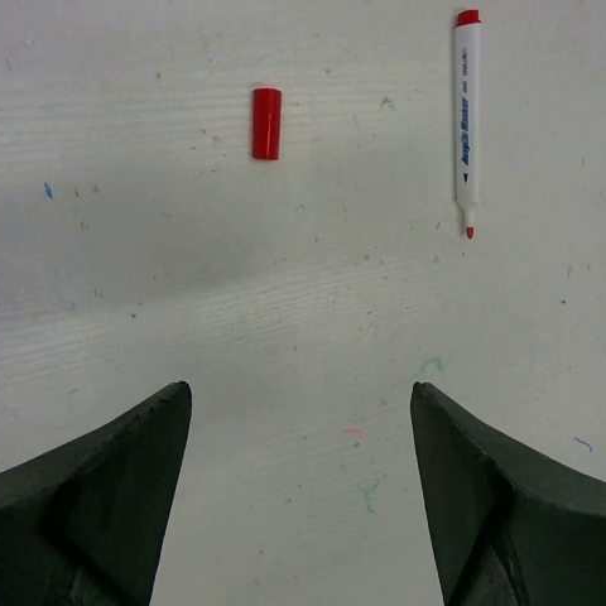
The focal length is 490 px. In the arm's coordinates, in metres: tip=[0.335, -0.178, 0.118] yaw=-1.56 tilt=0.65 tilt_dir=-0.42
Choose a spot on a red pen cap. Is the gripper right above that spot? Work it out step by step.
Red pen cap: at (267, 97)
Spot straight below the gripper: (251, 302)
Gap right in the image ≈ 0.009 m
Gap up in the image ≈ 0.095 m
Image right, in the arm's axes = (cos(yaw), sin(yaw)) = (cos(-1.56), sin(-1.56)) = (0.011, -1.000)
Image up, in the arm's axes = (-sin(yaw), cos(yaw)) = (1.000, 0.011)
Move = gap right × image right + gap up × image up = 0.009 × (0.011, -1.000) + 0.095 × (1.000, 0.011) = (0.095, -0.008) m
New position = tip + move = (0.335, -0.178) + (0.095, -0.008) = (0.430, -0.186) m
Length of the move = √(0.095² + (-0.008)²) = 0.095 m
Lined up (within 0.02 m)? 0.095 ≥ 0.02, so no
